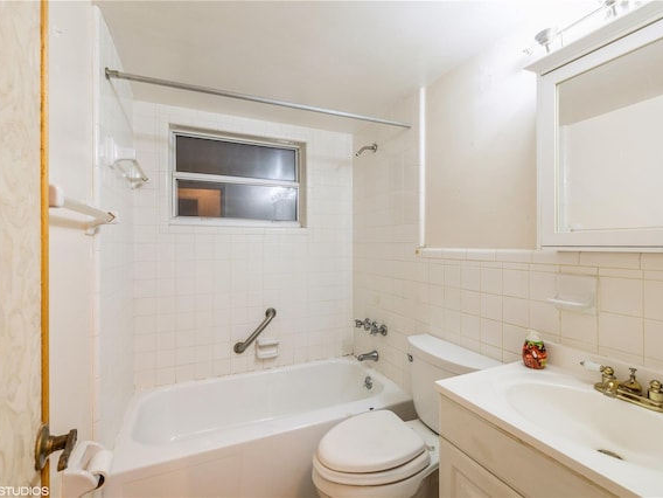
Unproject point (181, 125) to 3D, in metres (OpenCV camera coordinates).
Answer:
(-1.03, -0.84, 2.05)

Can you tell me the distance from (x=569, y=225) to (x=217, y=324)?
6.69 feet

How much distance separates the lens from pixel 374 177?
7.38ft

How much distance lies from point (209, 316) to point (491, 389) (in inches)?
70.0

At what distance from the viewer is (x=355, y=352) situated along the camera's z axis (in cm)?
249

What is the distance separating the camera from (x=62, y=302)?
0.84 meters

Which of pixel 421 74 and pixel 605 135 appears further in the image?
pixel 421 74

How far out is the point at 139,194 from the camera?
6.32 ft

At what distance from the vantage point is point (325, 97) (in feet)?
6.30

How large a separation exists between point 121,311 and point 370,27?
72.0 inches

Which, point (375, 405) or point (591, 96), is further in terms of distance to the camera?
point (375, 405)

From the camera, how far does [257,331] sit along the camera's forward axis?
7.09 ft

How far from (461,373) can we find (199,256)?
173 cm

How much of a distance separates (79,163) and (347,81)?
4.47 feet

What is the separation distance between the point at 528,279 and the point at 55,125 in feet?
5.34

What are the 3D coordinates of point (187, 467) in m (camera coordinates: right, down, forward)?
(-0.63, 0.94, 1.30)

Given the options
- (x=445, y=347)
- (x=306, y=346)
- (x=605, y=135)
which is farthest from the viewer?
(x=306, y=346)

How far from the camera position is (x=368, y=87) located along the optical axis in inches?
70.6

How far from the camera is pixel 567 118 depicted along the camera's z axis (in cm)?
106

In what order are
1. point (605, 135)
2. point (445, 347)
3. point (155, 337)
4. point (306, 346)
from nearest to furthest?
point (605, 135), point (445, 347), point (155, 337), point (306, 346)

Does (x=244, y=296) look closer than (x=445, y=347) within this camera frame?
No

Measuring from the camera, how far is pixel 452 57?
1.51 metres

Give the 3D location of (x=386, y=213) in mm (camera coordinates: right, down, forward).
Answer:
(384, -248, 2101)
